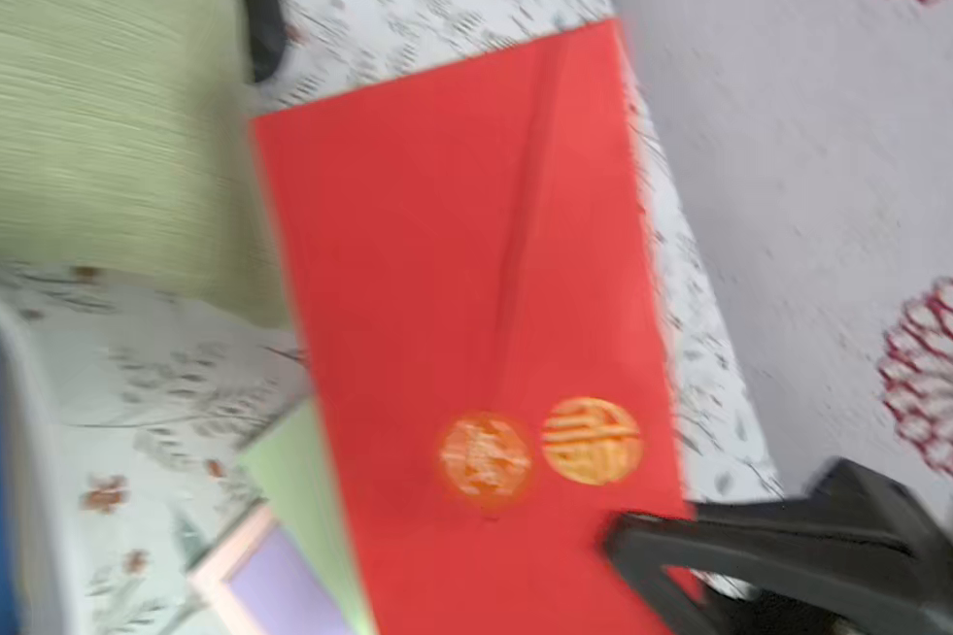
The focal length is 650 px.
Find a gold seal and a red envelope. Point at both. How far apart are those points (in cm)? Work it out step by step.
Gold seal: pixel (593, 438), depth: about 17.7 cm
Red envelope: pixel (450, 183), depth: about 17.7 cm
Gap across the image: about 7.6 cm
Depth gap = 17.7 - 17.7 = 0.0 cm
Distance = sqrt(gap across the image^2 + depth gap^2) = sqrt(7.6^2 + 0.0^2) = 7.6 cm
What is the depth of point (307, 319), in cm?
19.2
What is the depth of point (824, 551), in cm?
16.5
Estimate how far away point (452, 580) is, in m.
0.197
